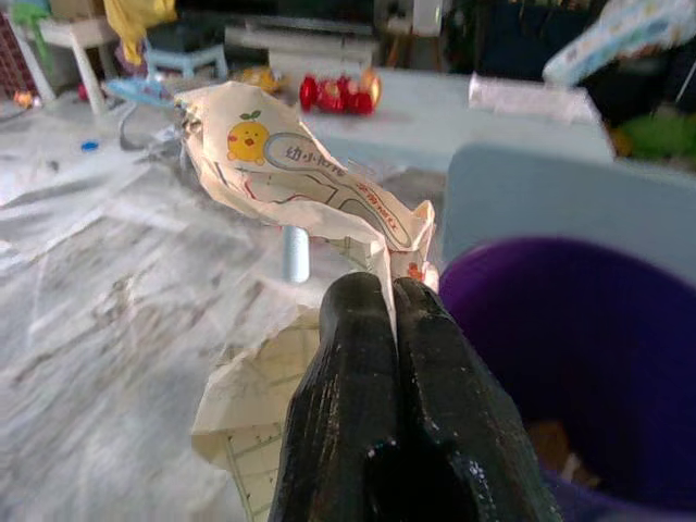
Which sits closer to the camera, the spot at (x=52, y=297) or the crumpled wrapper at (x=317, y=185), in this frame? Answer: the crumpled wrapper at (x=317, y=185)
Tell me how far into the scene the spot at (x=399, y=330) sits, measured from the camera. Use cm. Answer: approximately 7.3 centimetres
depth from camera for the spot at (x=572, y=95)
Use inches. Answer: approximately 48.3 inches
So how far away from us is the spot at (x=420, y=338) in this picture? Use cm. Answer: approximately 6.8 centimetres
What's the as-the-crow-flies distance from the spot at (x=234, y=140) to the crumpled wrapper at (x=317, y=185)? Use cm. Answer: approximately 2.8 centimetres
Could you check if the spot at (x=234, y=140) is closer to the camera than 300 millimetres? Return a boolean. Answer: true
